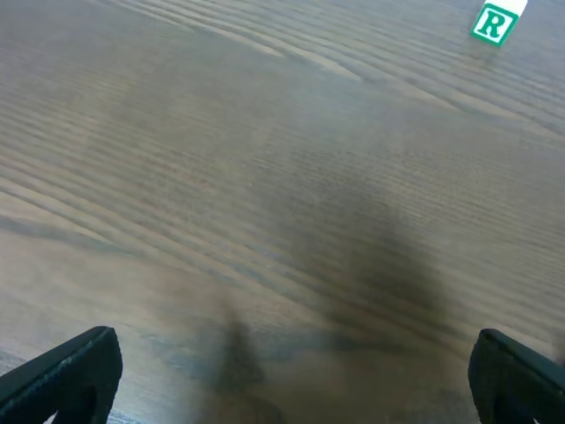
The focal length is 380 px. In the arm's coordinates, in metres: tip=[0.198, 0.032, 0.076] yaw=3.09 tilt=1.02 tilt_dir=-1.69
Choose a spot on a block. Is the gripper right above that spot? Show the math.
Block: at (492, 35)
Where the gripper would land: (267, 392)
Gap right in the image: about 0.180 m
Gap up in the image: about 0.282 m
Image right, in the arm's axes = (cos(yaw), sin(yaw)) = (cos(3.09), sin(3.09)) = (-0.999, 0.052)
Image up, in the arm's axes = (-sin(yaw), cos(yaw)) = (-0.052, -0.999)
Move = gap right * image right + gap up * image up = 0.180 * (-0.999, 0.052) + 0.282 * (-0.052, -0.999) = (-0.194, -0.272) m
Goal = tip + move = (0.198, 0.032) + (-0.194, -0.272) = (0.004, -0.240) m
Length of the move = sqrt((-0.194)^2 + (-0.272)^2) = 0.334 m
Lined up (within 0.02 m)? 0.334 >= 0.02, so no
